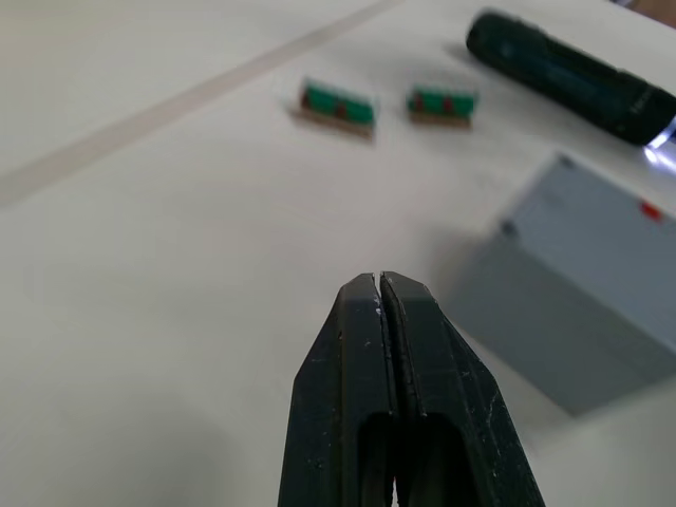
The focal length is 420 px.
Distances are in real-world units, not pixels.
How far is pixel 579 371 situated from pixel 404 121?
185mm

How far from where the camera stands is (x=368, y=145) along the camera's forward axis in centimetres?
25.1

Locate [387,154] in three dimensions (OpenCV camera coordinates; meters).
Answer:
(0.028, -0.058, 0.249)

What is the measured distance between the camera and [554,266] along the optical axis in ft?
0.454

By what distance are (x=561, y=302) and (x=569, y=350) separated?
20 mm

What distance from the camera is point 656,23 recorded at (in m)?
0.525

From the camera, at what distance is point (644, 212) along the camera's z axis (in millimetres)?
173

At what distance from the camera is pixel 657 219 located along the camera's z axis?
17.1cm

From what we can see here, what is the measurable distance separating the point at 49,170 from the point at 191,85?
0.330 feet

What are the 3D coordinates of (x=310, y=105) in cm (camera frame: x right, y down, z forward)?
(-1.8, -8.9, 25.1)

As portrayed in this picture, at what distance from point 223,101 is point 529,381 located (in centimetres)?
22.3

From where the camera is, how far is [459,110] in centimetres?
27.4

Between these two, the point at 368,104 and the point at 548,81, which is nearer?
the point at 368,104

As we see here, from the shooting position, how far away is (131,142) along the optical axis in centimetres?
21.7

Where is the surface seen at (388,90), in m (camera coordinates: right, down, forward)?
(0.035, -0.115, 0.295)

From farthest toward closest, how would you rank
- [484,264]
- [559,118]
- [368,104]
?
[559,118], [368,104], [484,264]

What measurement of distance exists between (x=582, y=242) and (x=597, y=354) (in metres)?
0.040

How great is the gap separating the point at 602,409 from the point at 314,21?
1.095ft

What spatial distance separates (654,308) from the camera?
134 millimetres

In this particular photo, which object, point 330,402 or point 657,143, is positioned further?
point 657,143

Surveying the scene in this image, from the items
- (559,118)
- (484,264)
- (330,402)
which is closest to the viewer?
(330,402)

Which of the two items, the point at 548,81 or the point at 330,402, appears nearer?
the point at 330,402

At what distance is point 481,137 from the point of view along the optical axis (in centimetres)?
28.3
